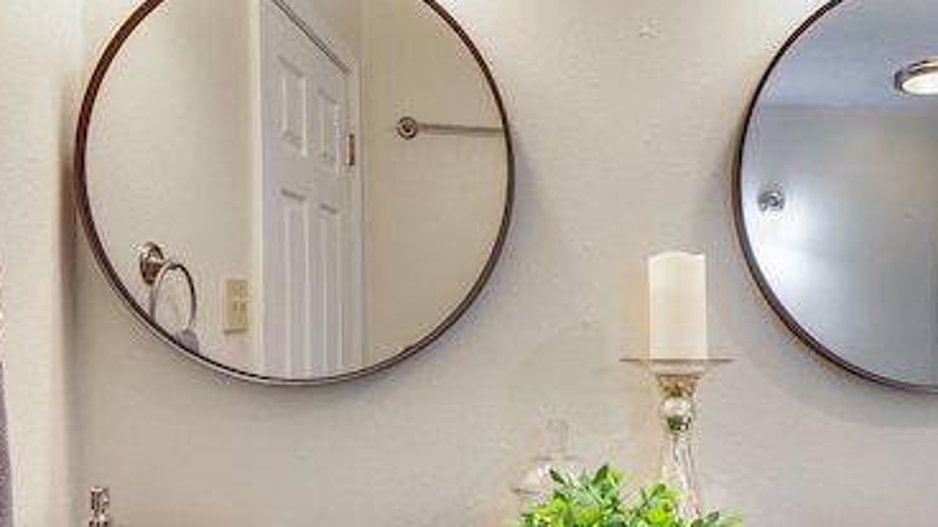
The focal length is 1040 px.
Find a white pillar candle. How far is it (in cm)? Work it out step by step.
Location: (676, 306)
Edge pixels: (676, 253), (679, 357)
Size in the image = sqrt((679 - 676)**2 + (357 - 253)**2) = 104 px
True size ~ 12.2 cm
Depth = focal length * true size / size in the image = 1040 * 12.2 / 104 = 122.0 cm
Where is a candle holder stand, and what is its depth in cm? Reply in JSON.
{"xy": [686, 490], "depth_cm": 121.7}
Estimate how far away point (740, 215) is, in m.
1.294
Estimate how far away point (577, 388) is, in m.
1.325
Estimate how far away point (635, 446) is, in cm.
133.0
